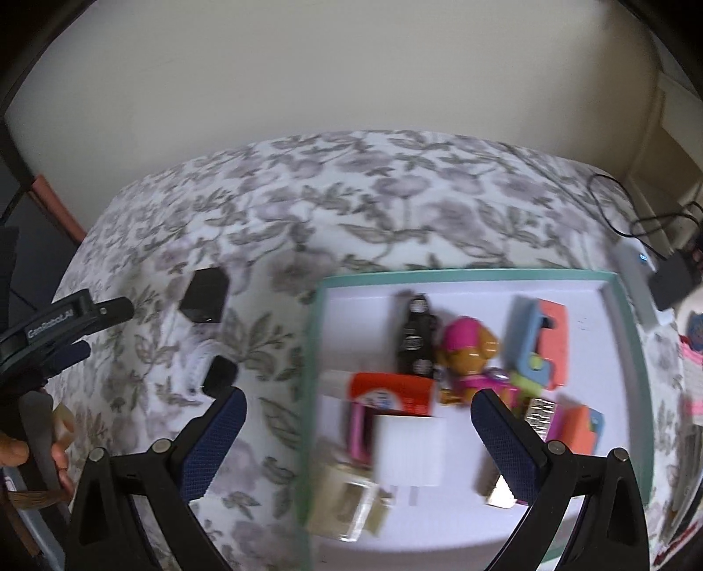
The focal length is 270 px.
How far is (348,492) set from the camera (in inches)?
5.59

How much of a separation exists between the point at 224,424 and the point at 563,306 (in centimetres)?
24.5

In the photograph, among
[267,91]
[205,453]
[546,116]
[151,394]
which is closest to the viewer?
[205,453]

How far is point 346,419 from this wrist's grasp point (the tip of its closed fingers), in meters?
0.074

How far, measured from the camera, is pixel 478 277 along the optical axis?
8.02 inches

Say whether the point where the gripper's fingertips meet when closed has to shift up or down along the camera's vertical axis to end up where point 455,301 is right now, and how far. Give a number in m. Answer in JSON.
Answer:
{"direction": "up", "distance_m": 0.043}

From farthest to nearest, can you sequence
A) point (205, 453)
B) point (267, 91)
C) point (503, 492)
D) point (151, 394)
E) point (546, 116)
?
1. point (267, 91)
2. point (546, 116)
3. point (151, 394)
4. point (503, 492)
5. point (205, 453)

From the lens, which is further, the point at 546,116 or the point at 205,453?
the point at 546,116

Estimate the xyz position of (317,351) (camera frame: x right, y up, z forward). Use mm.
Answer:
(-29, -31, 197)

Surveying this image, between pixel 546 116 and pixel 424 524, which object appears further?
pixel 546 116

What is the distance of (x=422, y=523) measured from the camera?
0.143 metres

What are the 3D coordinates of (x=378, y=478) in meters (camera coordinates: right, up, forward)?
(0.013, -0.095, 0.130)

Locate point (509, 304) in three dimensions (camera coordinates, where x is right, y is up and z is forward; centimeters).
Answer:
(13.2, 0.5, 20.8)

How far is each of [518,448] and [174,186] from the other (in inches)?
24.83

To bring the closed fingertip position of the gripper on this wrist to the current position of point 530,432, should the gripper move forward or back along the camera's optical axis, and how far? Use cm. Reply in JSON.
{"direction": "back", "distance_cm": 6.1}

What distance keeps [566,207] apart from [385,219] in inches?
9.60

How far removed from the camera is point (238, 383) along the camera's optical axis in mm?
215

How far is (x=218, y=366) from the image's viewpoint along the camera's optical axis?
0.197 meters

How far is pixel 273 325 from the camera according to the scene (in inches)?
9.32

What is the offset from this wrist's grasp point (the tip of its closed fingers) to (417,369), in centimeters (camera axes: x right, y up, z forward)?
(3.7, -0.2, 3.7)

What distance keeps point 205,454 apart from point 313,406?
0.117 m

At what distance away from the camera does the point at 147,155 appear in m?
0.476

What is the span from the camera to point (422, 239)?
251mm

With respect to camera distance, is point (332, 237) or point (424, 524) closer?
point (424, 524)

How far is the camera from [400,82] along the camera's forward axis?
31.0 cm

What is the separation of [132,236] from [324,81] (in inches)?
17.67

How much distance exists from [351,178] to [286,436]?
0.299 metres
